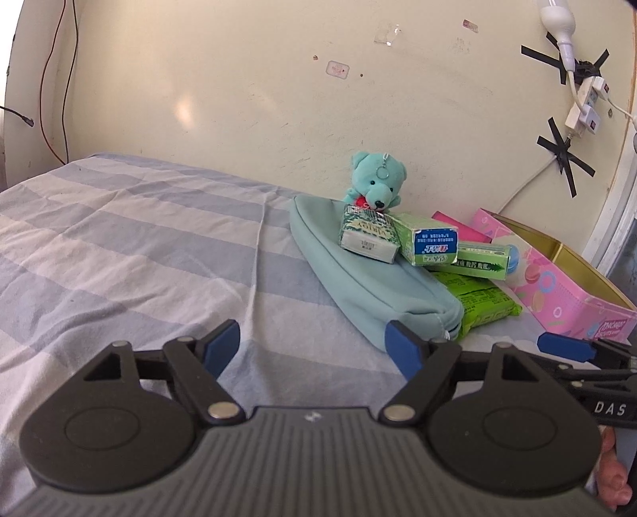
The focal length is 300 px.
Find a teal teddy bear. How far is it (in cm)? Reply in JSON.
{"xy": [379, 176], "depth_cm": 37.8}
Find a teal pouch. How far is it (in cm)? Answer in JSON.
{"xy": [374, 293], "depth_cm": 20.1}
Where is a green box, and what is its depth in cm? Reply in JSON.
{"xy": [483, 261], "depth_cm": 27.1}
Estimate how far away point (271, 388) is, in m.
0.153
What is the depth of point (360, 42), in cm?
37.4
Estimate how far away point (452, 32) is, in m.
0.349
